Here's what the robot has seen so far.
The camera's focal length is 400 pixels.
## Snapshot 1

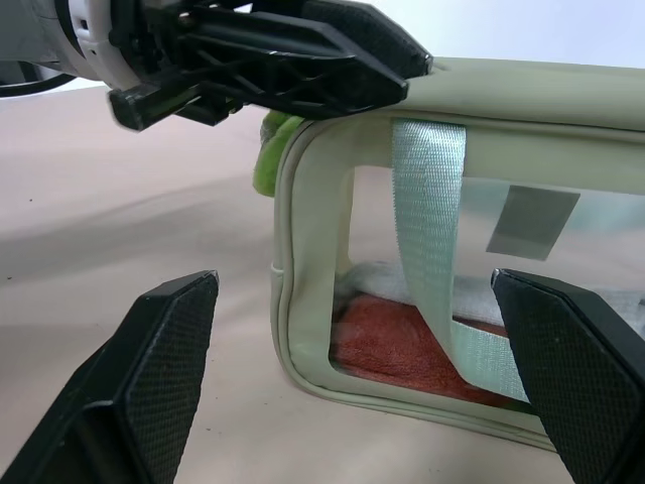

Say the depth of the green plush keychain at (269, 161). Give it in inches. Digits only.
7.0
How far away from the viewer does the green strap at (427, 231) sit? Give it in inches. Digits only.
5.4
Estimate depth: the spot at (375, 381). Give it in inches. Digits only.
7.7
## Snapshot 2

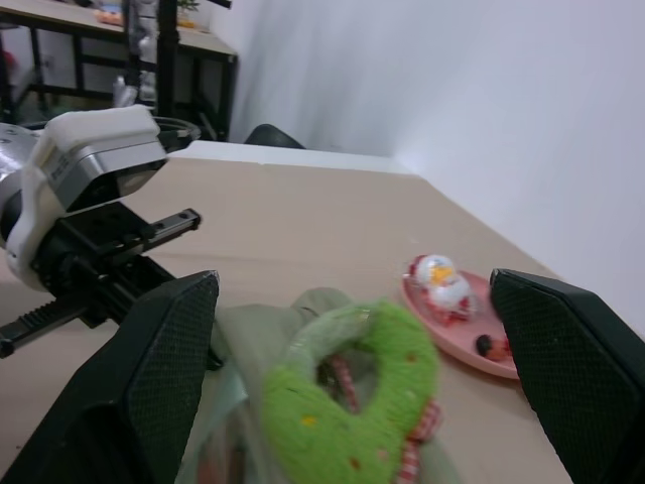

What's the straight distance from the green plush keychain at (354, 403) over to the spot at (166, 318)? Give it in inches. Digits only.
5.8
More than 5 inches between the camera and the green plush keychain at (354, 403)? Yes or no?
Yes
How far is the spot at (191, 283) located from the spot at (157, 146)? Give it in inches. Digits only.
4.7
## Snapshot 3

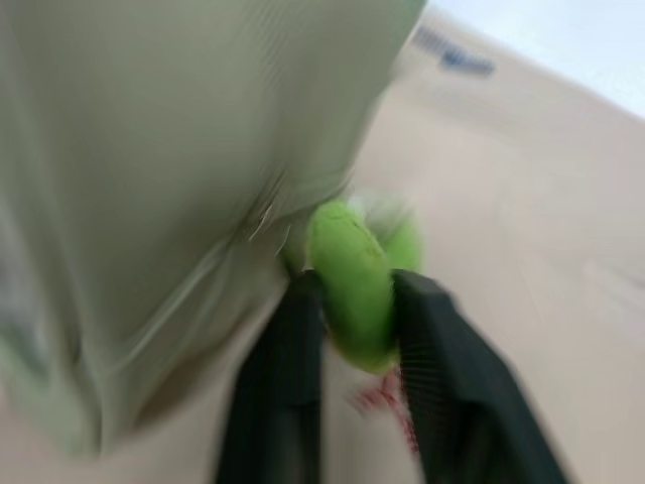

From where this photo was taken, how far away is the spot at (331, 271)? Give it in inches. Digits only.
3.6
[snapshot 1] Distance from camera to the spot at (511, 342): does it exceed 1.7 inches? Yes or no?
Yes
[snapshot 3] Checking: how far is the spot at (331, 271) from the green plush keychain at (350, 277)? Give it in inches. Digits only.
0.2
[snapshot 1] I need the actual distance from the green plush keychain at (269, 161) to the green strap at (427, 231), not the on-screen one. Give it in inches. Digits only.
3.1
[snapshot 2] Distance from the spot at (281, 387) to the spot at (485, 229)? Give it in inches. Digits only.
26.4
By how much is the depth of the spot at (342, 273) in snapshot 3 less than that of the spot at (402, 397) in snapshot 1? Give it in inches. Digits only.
4.2
